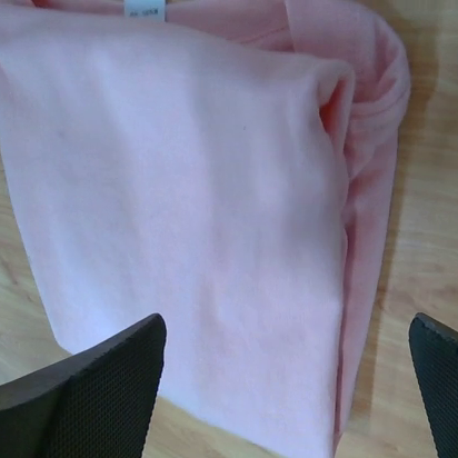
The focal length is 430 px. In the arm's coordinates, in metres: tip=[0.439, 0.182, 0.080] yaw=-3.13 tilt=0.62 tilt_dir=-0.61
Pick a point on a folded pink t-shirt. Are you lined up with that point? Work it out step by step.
Folded pink t-shirt: at (187, 189)
Going straight down, the gripper lands at: (327, 283)
Offset right in the image ≈ -0.067 m
Offset up in the image ≈ 0.028 m
Image right, in the arm's axes = (cos(yaw), sin(yaw)) = (cos(-3.13), sin(-3.13)) = (-1.000, -0.012)
Image up, in the arm's axes = (-sin(yaw), cos(yaw)) = (0.012, -1.000)
Move = offset right × image right + offset up × image up = -0.067 × (-1.000, -0.012) + 0.028 × (0.012, -1.000) = (0.067, -0.027) m
New position = tip + move = (0.439, 0.182) + (0.067, -0.027) = (0.506, 0.155) m
Length of the move = √(0.067² + (-0.027)²) = 0.072 m
Lined up (within 0.02 m)? 0.072 ≥ 0.02, so no
